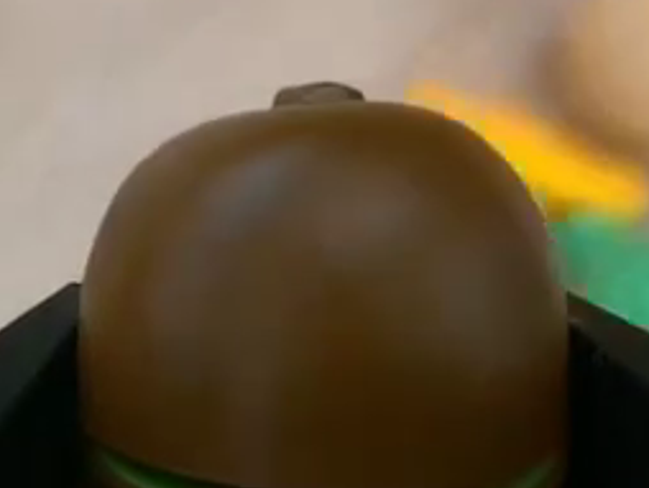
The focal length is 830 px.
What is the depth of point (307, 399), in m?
0.072
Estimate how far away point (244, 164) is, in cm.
8.0
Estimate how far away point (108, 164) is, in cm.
20.2
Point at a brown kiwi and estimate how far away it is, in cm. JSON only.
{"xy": [320, 353], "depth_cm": 7.2}
